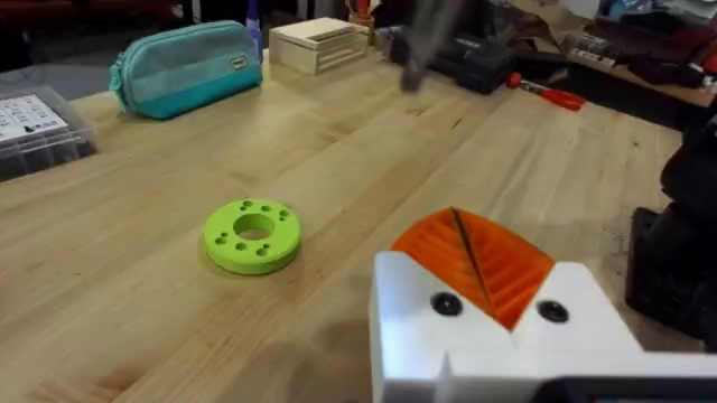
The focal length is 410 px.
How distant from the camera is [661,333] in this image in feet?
1.250

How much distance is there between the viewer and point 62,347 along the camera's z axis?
0.286m

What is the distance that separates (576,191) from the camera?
1.849 ft

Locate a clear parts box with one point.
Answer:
(34, 123)

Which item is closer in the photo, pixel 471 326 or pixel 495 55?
pixel 471 326

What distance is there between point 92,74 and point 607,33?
180.1 centimetres

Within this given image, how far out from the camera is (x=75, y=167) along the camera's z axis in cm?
44.6

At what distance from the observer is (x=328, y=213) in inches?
17.64

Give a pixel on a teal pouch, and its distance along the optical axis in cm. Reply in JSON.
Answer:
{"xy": [185, 67], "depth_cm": 56.7}

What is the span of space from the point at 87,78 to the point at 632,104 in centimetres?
175.2

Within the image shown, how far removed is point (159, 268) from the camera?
0.354m

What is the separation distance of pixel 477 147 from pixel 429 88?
217 mm

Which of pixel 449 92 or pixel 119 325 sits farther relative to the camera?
pixel 449 92

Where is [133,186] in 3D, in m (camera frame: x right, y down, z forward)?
(-0.236, -0.021, 0.434)

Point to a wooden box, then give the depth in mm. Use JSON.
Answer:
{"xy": [319, 43], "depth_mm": 738}

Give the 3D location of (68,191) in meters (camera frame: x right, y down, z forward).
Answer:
(-0.290, -0.014, 0.413)

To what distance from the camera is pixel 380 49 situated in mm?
930

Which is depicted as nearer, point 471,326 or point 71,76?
point 471,326

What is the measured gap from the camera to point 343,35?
2.674 ft

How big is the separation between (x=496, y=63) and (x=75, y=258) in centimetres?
75.1
